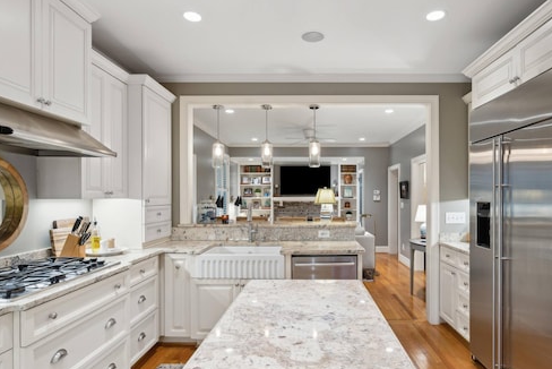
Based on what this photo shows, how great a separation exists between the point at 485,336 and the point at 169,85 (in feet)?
12.1

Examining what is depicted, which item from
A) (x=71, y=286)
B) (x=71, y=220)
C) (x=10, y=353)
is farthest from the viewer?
(x=71, y=220)

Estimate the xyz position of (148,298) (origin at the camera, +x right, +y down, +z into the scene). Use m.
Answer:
(-1.04, 0.94, 2.91)

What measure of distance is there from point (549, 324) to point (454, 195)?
1931mm

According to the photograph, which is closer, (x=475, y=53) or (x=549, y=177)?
(x=549, y=177)

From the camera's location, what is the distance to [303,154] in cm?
846

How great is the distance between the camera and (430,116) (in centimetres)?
356

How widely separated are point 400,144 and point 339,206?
8.06 ft

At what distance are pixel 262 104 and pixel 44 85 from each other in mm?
2036

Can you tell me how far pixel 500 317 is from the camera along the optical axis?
6.99 feet

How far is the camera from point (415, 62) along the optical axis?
3.25m

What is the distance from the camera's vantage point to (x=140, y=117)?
317 centimetres

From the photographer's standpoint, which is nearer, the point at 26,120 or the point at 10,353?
the point at 10,353

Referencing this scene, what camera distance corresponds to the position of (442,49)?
2.95 metres

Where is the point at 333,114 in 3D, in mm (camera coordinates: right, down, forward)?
(912, -1088, 5459)

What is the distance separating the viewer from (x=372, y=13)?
7.93 ft

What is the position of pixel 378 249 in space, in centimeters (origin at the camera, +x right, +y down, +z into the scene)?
(242, 153, 793)

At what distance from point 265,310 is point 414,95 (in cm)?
308

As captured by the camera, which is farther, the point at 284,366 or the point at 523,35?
the point at 523,35

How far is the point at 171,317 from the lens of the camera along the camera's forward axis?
313cm

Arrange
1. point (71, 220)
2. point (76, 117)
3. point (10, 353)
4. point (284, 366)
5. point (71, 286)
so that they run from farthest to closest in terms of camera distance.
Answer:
point (71, 220)
point (76, 117)
point (71, 286)
point (10, 353)
point (284, 366)

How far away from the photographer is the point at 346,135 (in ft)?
23.6

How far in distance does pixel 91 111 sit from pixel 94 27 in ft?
2.50
